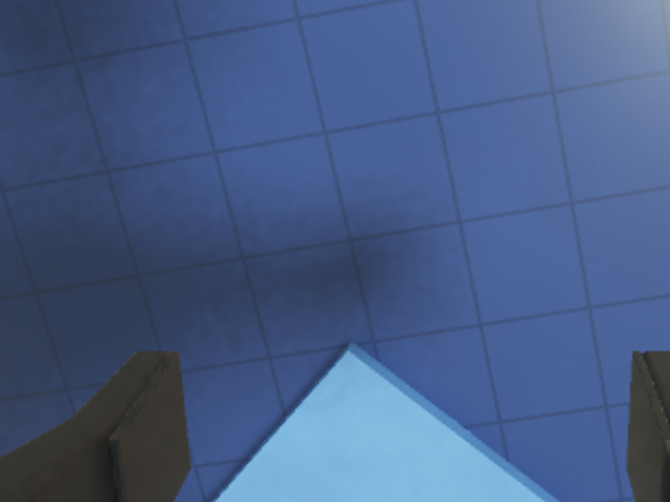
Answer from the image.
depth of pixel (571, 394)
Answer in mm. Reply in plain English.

Pixel (571, 394) sits 250 mm from the camera.

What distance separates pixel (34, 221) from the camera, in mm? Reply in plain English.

The camera sees pixel (34, 221) at a depth of 263 mm.

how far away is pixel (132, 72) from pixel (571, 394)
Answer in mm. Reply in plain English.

The distance from pixel (571, 394) to pixel (132, 72) is 153 mm.

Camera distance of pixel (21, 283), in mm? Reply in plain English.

Seen from the camera, pixel (21, 283) lies at a depth of 271 mm.

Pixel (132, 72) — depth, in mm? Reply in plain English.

Relative to the camera, pixel (132, 72) sits at a depth of 242 mm.

